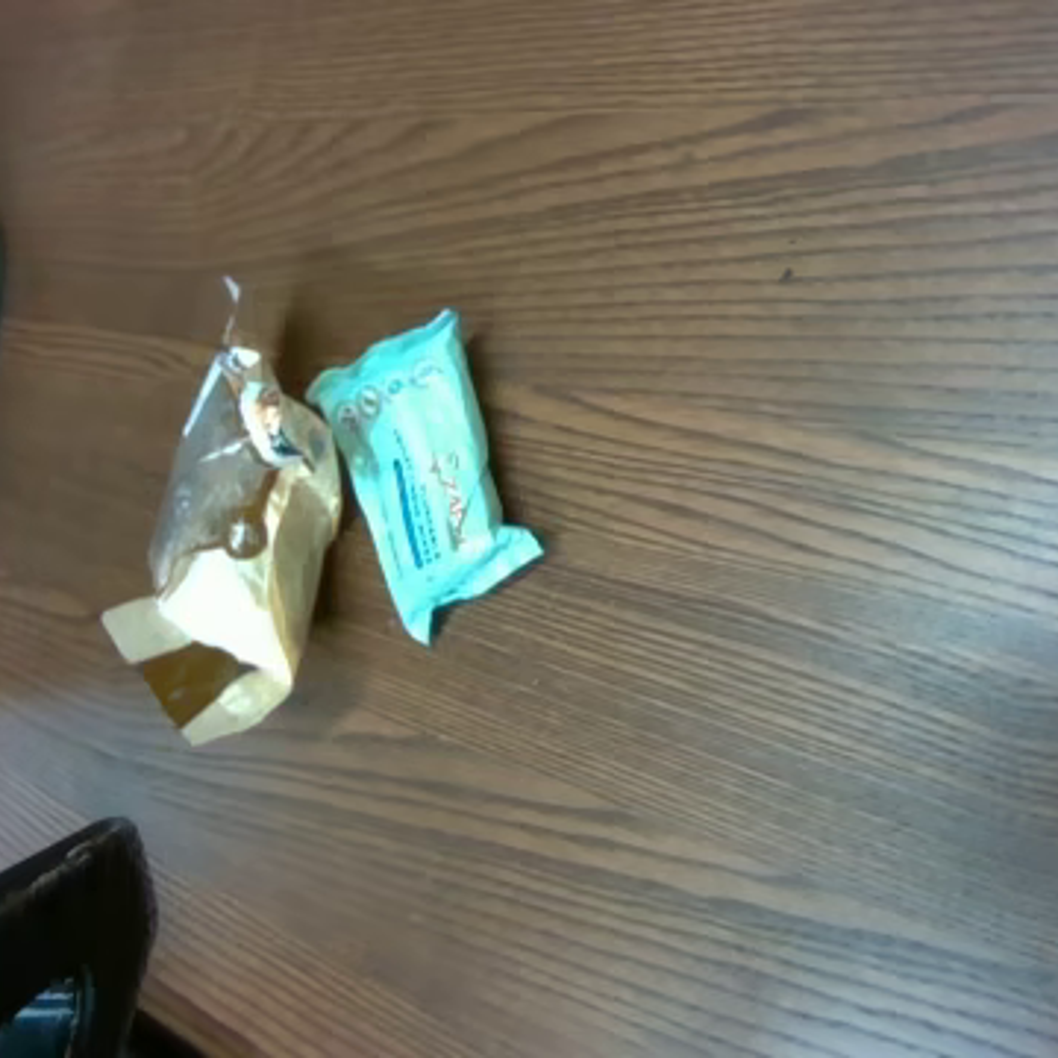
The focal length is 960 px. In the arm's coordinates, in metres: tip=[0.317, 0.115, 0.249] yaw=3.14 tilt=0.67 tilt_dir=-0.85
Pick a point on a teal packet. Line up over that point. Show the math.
Teal packet: at (395, 401)
Going straight down, the gripper lands at: (964, 670)
Offset right in the picture ~ -0.227 m
Offset up in the picture ~ 0.108 m
Picture right, in the arm's axes = (cos(yaw), sin(yaw)) = (cos(3.14), sin(3.14)) = (-1.000, 0.002)
Picture up, in the arm's axes = (-sin(yaw), cos(yaw)) = (-0.002, -1.000)
Move = offset right * picture right + offset up * picture up = -0.227 * (-1.000, 0.002) + 0.108 * (-0.002, -1.000) = (0.227, -0.108) m
New position = tip + move = (0.317, 0.115) + (0.227, -0.108) = (0.544, 0.007) m
Length of the move = sqrt(0.227**2 + (-0.108)**2) = 0.251 m
Already lined up (within 0.02 m)? 0.251 >= 0.02, so no
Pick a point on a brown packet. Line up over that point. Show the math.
Brown packet: at (213, 636)
Going straight down, the gripper lands at: (964, 670)
Offset right in the picture ~ -0.305 m
Offset up in the picture ~ 0.005 m
Picture right, in the arm's axes = (cos(yaw), sin(yaw)) = (cos(3.14), sin(3.14)) = (-1.000, 0.002)
Picture up, in the arm's axes = (-sin(yaw), cos(yaw)) = (-0.002, -1.000)
Move = offset right * picture right + offset up * picture up = -0.305 * (-1.000, 0.002) + 0.005 * (-0.002, -1.000) = (0.305, -0.006) m
New position = tip + move = (0.317, 0.115) + (0.305, -0.006) = (0.622, 0.109) m
Length of the move = sqrt(0.305**2 + (-0.006)**2) = 0.305 m
Already lined up (within 0.02 m)? 0.305 >= 0.02, so no
